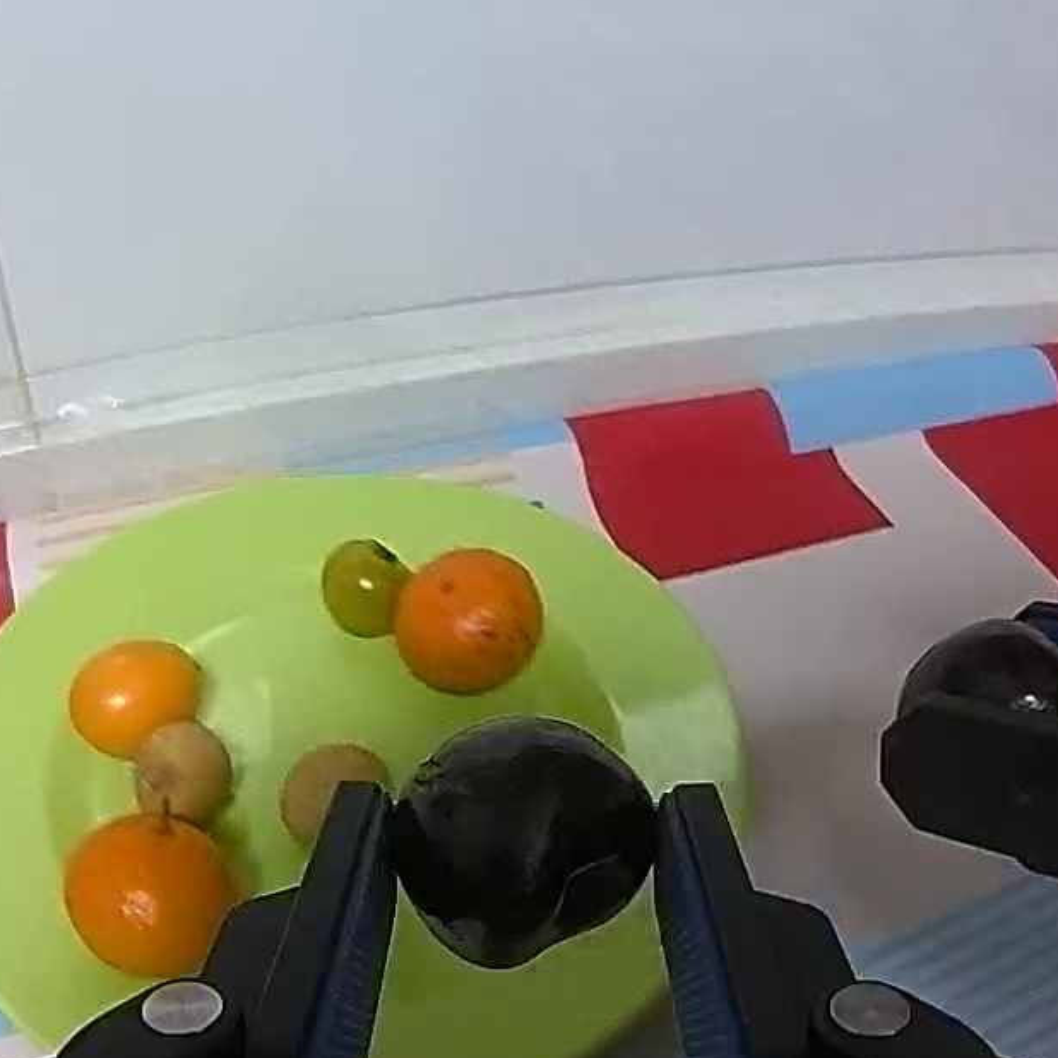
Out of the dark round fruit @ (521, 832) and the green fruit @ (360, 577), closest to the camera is the dark round fruit.
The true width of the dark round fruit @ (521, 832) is 1.1 inches.
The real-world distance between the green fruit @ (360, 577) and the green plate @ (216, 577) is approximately 2.0 inches.
